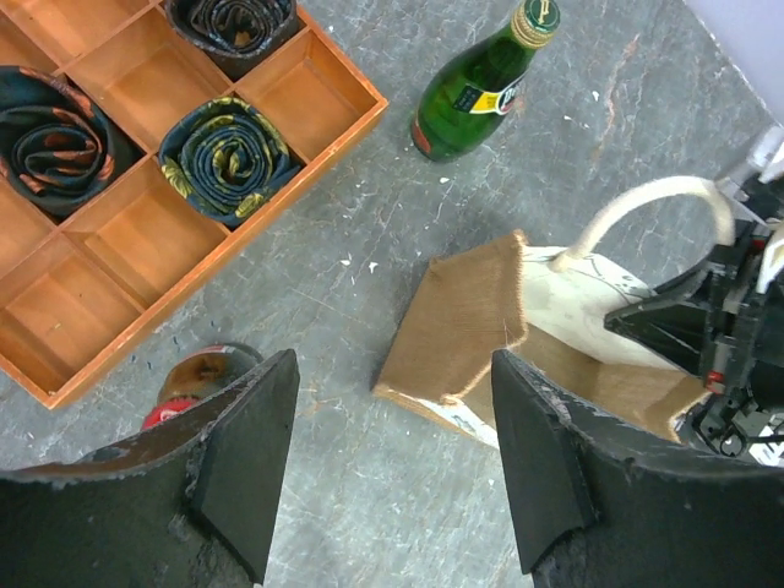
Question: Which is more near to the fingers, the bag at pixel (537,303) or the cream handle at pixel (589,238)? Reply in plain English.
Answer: That would be the cream handle.

